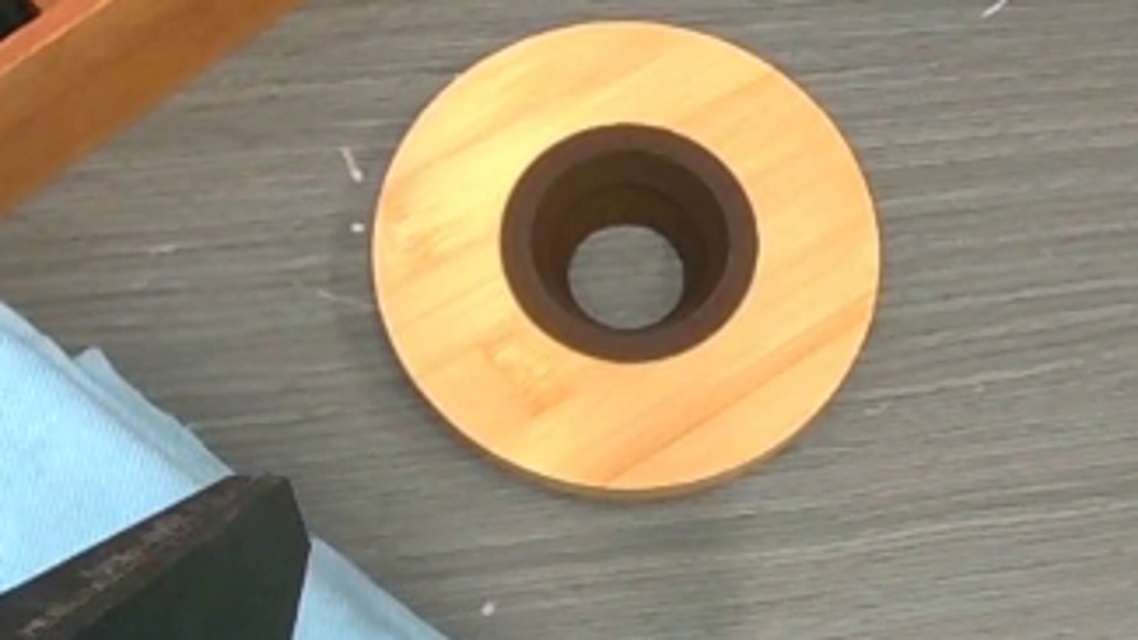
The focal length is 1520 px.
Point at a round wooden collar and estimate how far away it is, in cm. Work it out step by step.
Location: (628, 124)
Edges: (372, 260), (877, 260)
Size in the image = 877 − 372 = 505 px
Physical size ≈ 11.9 cm
Distance = focal length × physical size / size in the image = 1520 × 11.9 / 505 = 35.8 cm
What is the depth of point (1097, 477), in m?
0.381
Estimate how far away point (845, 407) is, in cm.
37.9
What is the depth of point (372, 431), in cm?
36.5
